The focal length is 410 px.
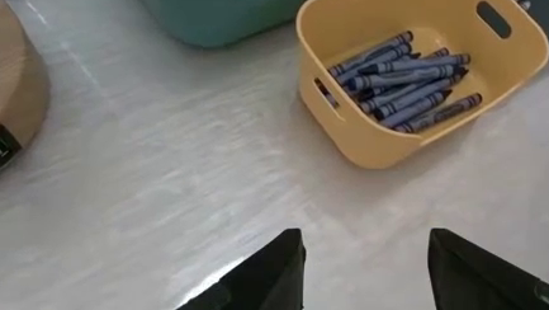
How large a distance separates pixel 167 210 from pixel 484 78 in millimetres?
245

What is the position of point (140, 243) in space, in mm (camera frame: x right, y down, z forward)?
(-71, 47, 228)

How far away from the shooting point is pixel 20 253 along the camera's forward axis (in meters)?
0.219

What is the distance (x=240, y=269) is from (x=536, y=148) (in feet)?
0.971

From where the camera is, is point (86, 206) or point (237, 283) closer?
point (237, 283)

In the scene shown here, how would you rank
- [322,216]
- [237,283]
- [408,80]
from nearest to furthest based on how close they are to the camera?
[237,283] → [322,216] → [408,80]

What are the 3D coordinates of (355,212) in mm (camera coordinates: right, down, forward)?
(51, 36, 251)

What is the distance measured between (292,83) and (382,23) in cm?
7.9

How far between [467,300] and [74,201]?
0.706 ft

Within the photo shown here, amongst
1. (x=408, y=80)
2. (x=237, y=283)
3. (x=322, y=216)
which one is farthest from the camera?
(x=408, y=80)

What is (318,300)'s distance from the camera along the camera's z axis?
223mm

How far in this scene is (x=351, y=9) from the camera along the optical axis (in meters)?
0.269

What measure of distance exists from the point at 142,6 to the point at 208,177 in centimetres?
14.0

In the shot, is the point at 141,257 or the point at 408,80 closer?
the point at 141,257

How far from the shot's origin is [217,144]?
0.865 feet

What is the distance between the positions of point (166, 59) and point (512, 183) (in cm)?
25.6

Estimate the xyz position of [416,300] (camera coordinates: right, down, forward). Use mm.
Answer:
(83, 85, 228)

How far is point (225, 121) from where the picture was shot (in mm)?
272

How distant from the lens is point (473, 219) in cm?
25.7

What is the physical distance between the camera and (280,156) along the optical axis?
0.265 meters

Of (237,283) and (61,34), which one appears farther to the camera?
(61,34)

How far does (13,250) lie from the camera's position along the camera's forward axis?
0.219m

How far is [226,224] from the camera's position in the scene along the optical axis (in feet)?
0.783
